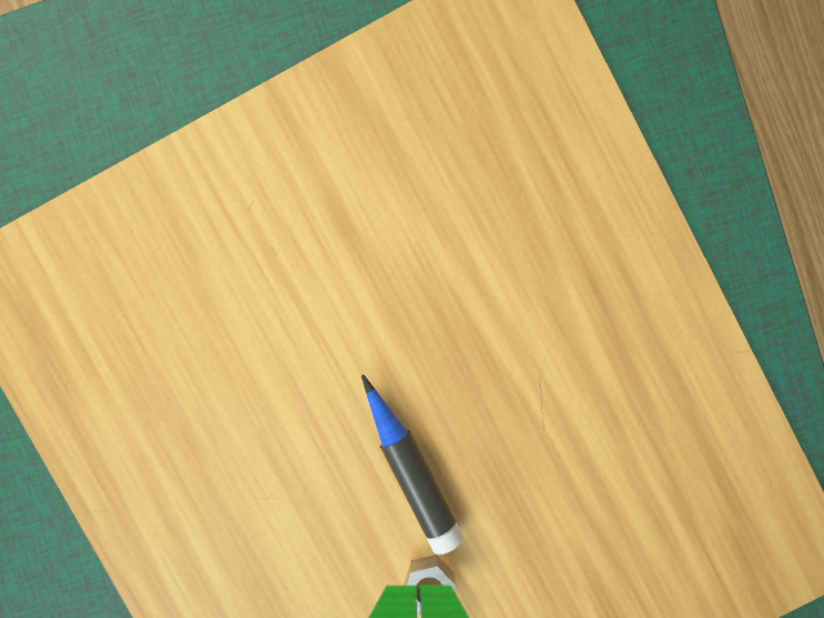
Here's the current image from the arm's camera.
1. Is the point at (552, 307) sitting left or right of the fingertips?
right
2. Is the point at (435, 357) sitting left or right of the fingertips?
right
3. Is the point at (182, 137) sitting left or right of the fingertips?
left
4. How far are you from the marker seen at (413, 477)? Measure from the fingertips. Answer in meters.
approximately 0.189 m
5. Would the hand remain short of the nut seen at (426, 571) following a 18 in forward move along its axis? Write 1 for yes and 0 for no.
0
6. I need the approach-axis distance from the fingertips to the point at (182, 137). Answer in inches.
approximately 7.8 in
